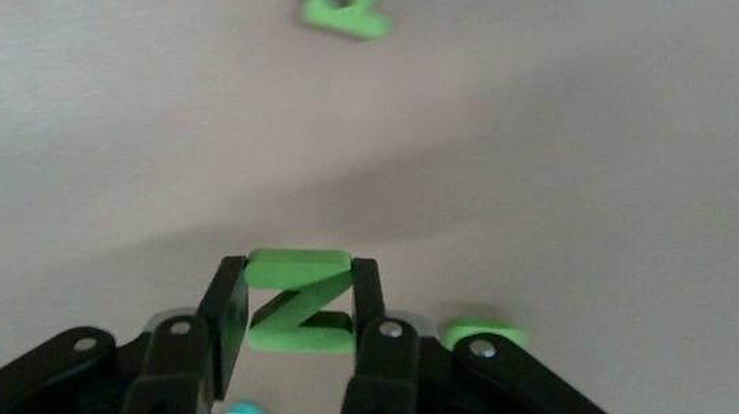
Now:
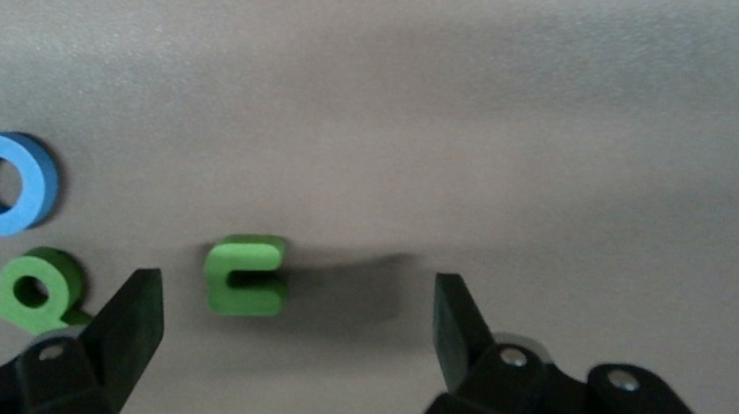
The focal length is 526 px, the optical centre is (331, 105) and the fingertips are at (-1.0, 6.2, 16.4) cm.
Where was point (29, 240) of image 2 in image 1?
out of view
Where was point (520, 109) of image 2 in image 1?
out of view
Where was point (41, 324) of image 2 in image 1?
[352, 19]
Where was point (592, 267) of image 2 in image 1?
out of view
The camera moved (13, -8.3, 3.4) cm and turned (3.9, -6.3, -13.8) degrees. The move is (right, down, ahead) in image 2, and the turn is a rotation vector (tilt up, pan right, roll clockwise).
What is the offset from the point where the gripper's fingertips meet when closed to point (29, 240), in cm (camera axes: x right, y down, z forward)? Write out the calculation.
In image 1: out of view, so can't triangulate
Depth by eye ≈ 17.1 cm
Right of the camera = (x - centre x) * depth / focal length = (29 - 331) * 17.1 / 526 = -9.8 cm
Down from the camera = (y - centre y) * depth / focal length = (240 - 105) * 17.1 / 526 = 4.4 cm
Offset = (right, down, depth) - fingertips = (-9.8, 4.4, 17.1) - (-1.0, 6.2, 16.4) = (-8.8, -1.8, 0.7) cm
If I closed now, would that point be between the fingertips? no
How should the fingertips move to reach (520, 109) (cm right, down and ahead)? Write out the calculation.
In image 1: out of view, so can't triangulate
Depth by eye ≈ 15.9 cm
Right of the camera = (x - centre x) * depth / focal length = (520 - 331) * 15.9 / 526 = 5.7 cm
Down from the camera = (y - centre y) * depth / focal length = (109 - 105) * 15.9 / 526 = 0.1 cm
Offset = (right, down, depth) - fingertips = (5.7, 0.1, 15.9) - (-1.0, 6.2, 16.4) = (6.7, -6.1, -0.5) cm
If I closed now, would that point be between the fingertips? no
